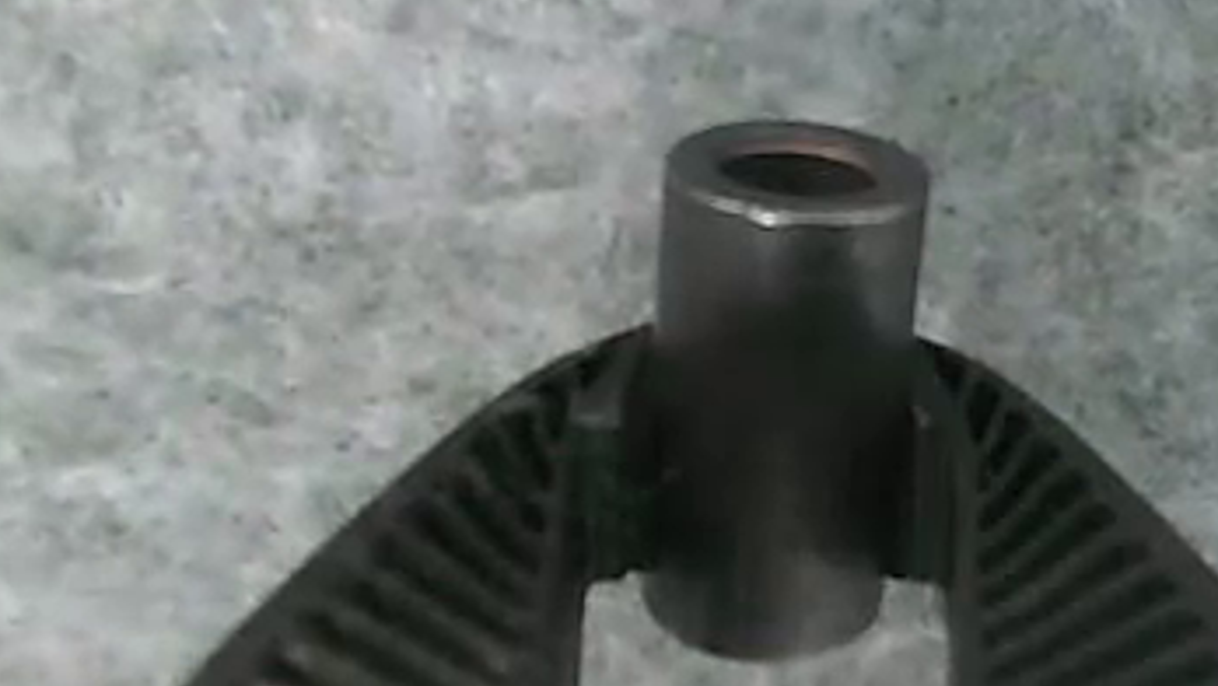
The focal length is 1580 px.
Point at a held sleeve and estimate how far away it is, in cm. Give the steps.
Pixel: (778, 285)
Edges: (770, 660), (781, 121)
Size in pixels = √((781 - 770)² + (660 - 121)²) = 539 px
Physical size ≈ 4.0 cm
Depth = focal length × physical size / size in pixels = 1580 × 4.0 / 539 = 11.7 cm
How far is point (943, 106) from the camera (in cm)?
14.3
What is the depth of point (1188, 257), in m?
0.145
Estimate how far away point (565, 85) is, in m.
0.140
